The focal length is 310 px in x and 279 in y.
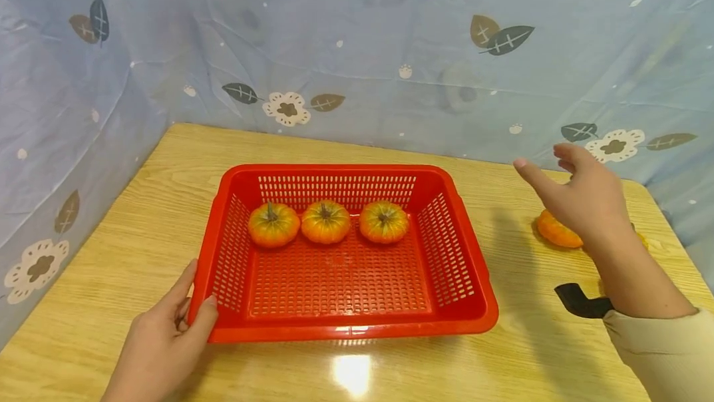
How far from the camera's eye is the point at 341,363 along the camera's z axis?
41.5 cm

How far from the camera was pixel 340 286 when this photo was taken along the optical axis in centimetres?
46.9

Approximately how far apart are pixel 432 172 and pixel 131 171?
0.52 metres

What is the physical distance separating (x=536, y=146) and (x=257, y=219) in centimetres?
54.1

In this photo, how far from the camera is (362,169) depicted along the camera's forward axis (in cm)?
48.0

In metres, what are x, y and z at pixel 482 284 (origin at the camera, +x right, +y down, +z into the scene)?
(0.149, 0.111, 0.388)

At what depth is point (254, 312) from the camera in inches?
16.97

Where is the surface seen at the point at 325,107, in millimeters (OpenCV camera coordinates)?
(-60, -197, 577)

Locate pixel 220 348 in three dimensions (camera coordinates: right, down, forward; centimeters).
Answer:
(-18.0, 21.4, 40.6)

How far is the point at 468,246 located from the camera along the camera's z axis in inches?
16.35

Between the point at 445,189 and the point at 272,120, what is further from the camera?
the point at 272,120

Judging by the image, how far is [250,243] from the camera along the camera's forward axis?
47.6 centimetres

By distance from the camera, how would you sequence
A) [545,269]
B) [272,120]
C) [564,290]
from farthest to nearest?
[272,120] > [545,269] > [564,290]

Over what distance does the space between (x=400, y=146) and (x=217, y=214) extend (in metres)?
0.40

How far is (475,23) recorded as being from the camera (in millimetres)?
437

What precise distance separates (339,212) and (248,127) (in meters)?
0.32

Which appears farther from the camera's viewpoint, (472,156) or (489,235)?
(472,156)

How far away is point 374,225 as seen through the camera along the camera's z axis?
48.1 centimetres

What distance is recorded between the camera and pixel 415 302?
1.543 feet

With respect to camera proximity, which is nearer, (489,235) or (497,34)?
(497,34)

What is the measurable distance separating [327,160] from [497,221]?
0.34 m

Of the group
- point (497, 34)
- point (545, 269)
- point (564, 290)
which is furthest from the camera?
point (545, 269)

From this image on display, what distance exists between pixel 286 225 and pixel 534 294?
0.40m
